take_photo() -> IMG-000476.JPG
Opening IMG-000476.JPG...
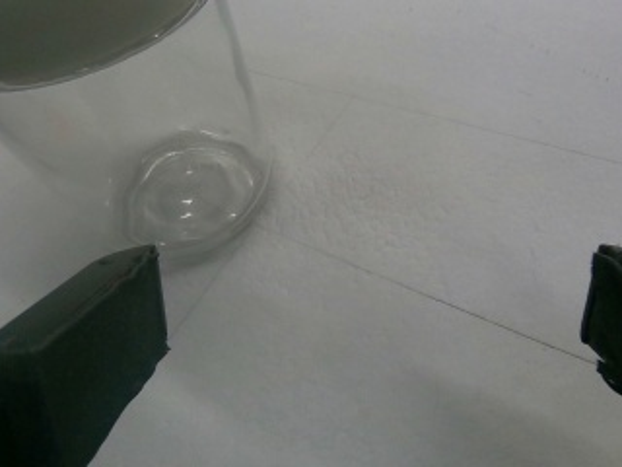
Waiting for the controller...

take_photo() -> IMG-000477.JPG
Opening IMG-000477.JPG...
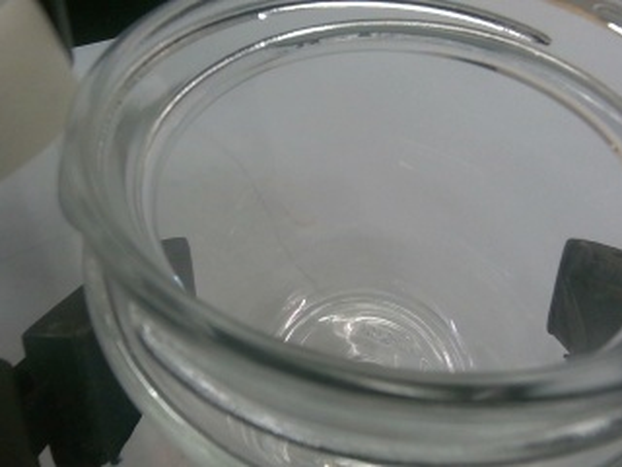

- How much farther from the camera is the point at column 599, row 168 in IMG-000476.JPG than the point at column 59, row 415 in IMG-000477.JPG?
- 4.6 inches
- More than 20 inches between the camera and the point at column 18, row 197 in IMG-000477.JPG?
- no
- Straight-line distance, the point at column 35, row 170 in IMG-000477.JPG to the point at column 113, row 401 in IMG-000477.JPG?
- about 11.4 inches
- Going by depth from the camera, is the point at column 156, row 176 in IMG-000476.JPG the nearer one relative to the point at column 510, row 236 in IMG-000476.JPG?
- no
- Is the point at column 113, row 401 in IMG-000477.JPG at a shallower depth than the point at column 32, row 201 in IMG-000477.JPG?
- yes
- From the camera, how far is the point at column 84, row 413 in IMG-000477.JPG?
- about 2.4 inches
